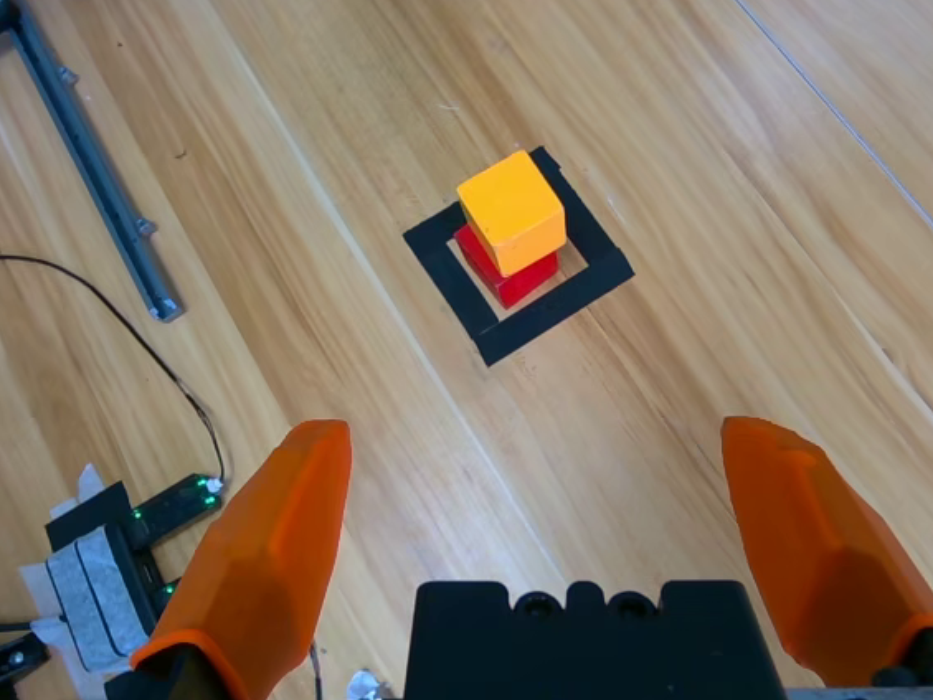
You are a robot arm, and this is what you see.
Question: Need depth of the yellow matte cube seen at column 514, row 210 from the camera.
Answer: 307mm or so.

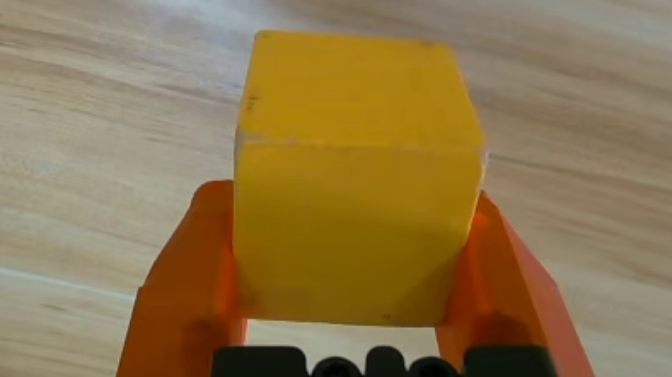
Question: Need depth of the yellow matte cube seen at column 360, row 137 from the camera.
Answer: 111mm or so.

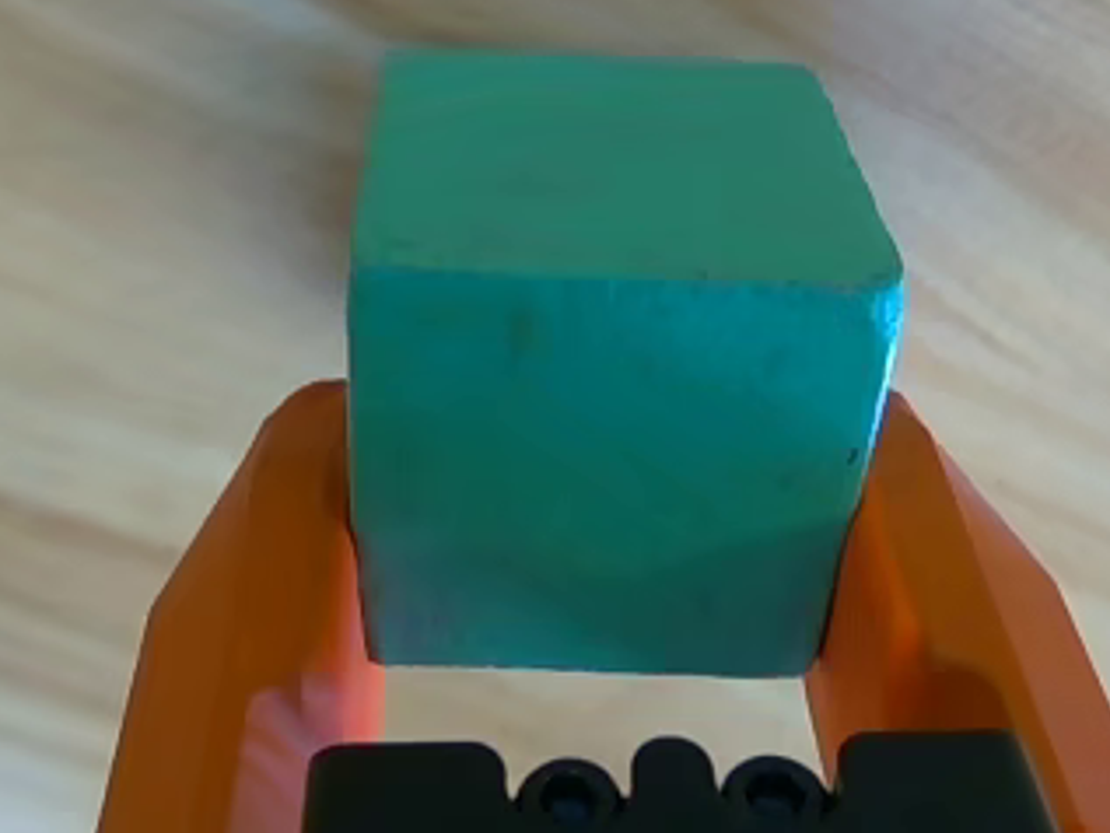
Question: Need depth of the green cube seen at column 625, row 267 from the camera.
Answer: 97mm or so.

